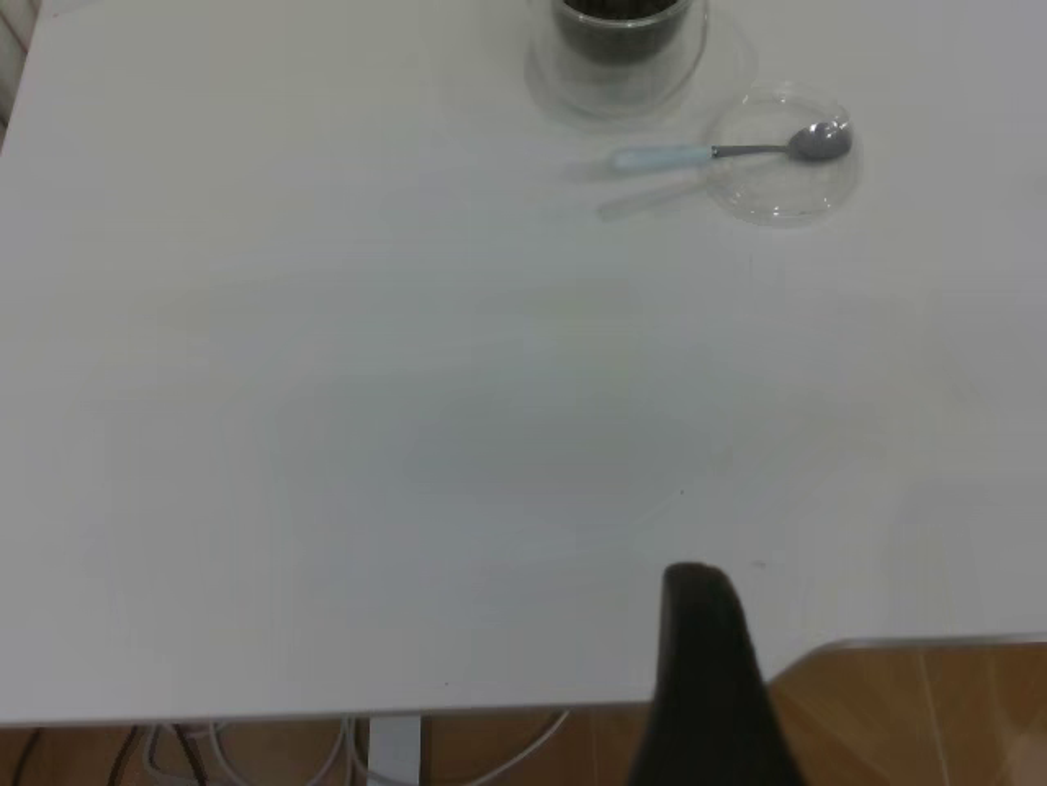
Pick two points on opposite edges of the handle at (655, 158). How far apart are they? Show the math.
True size ≈ 5.8 cm
Edge pixels: (610, 161), (713, 156)
Size in pixels = √((713 - 610)² + (161 - 156)²) = 103 px
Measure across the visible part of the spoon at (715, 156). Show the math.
True size ≈ 13.2 cm
Edge pixels: (616, 170), (851, 137)
Size in pixels = √((851 - 616)² + (170 - 137)²) = 237 px
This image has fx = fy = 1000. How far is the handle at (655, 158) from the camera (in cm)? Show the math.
Depth = focal length · true size / size in pixels = 1000 · 5.8 / 103 = 56.3 cm
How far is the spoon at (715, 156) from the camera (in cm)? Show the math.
Depth = focal length · true size / size in pixels = 1000 · 13.2 / 237 = 55.7 cm
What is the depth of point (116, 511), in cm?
49.9
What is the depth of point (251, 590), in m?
0.48
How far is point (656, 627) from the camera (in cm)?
10.6
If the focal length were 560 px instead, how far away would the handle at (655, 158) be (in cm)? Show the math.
Depth = focal length · true size / size in pixels = 560 · 5.8 / 103 = 31.5 cm
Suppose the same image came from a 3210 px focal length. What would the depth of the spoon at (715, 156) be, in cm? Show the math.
Depth = focal length · true size / size in pixels = 3210 · 13.2 / 237 = 178.8 cm
